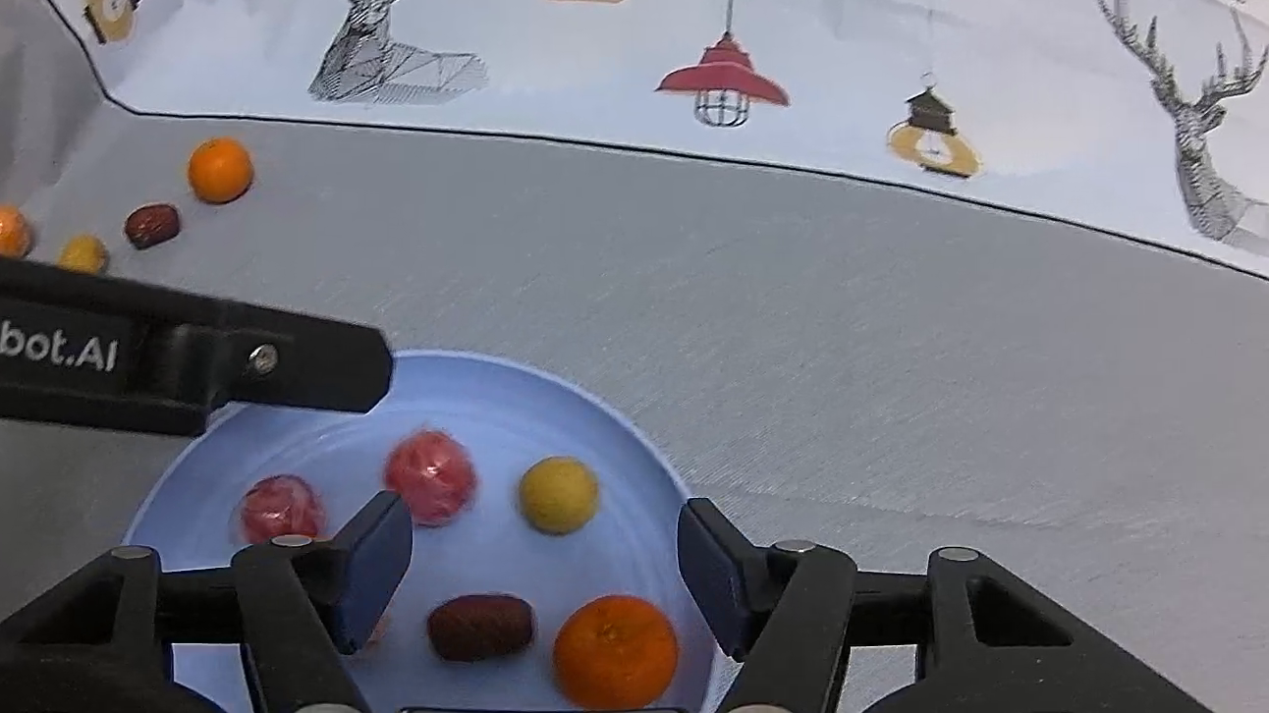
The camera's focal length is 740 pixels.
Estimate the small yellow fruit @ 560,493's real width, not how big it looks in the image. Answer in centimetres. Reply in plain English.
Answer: Side to side, the width of the small yellow fruit @ 560,493 is about 2.7 centimetres.
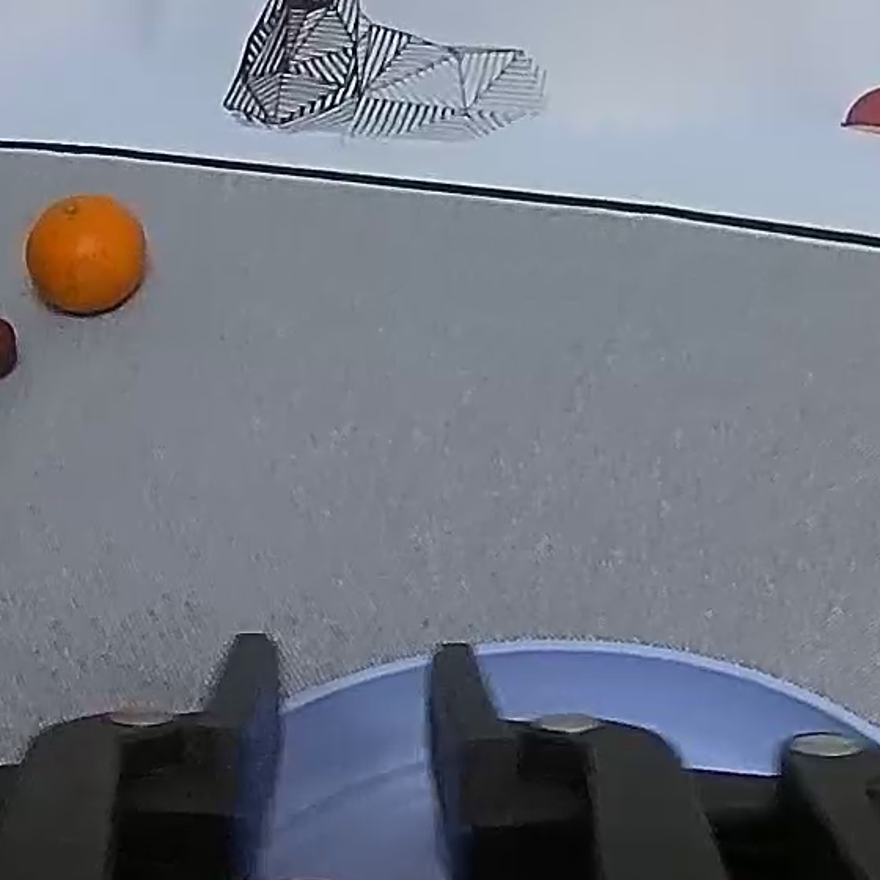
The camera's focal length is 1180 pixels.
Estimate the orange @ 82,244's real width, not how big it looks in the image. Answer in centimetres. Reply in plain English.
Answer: Side to side, the width of the orange @ 82,244 is about 3.8 centimetres.
